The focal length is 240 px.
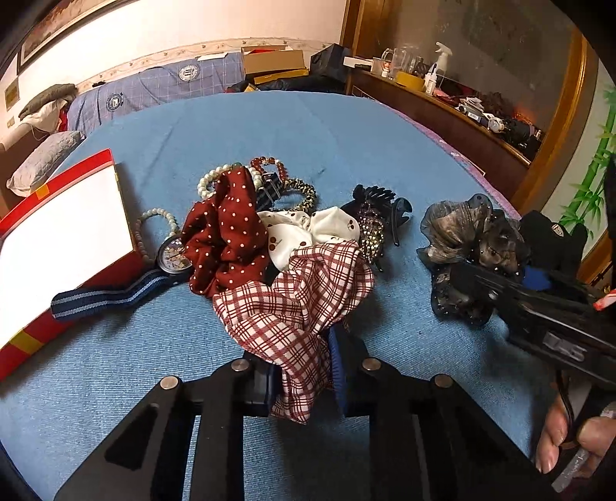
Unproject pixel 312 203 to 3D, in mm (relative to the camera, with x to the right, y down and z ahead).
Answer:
(6, -51, 221)

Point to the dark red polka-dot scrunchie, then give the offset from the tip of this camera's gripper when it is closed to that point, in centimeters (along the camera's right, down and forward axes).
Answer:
(225, 239), offset (-3.8, -4.3, -2.3)

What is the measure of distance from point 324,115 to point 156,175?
0.354 meters

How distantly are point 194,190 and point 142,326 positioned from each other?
0.512ft

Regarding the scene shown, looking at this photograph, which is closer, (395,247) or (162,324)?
(162,324)

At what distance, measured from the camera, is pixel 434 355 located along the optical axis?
0.451 ft

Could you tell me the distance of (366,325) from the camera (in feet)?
0.494

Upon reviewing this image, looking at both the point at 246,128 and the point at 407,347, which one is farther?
the point at 246,128

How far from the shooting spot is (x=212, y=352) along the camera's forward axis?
13.1 centimetres

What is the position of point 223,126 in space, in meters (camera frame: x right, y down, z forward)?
(-0.145, -0.229, 0.350)

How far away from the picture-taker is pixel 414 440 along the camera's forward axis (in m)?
0.042

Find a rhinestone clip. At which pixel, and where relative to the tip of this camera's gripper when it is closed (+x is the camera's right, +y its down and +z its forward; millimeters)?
(372, 235), offset (43, -49, 18)

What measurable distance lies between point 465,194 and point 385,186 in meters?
0.156

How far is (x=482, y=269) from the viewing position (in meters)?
0.107

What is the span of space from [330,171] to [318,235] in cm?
16.9

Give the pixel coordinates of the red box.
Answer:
(39,335)

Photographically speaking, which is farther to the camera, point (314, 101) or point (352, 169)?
point (314, 101)

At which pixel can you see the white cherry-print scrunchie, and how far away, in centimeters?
[308,231], 13.2 centimeters

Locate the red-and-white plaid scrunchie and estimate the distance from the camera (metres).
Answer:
[297,301], 0.097 metres

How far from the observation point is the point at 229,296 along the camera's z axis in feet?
0.290

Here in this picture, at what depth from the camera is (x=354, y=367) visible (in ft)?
0.252

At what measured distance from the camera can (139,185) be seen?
8.95 inches
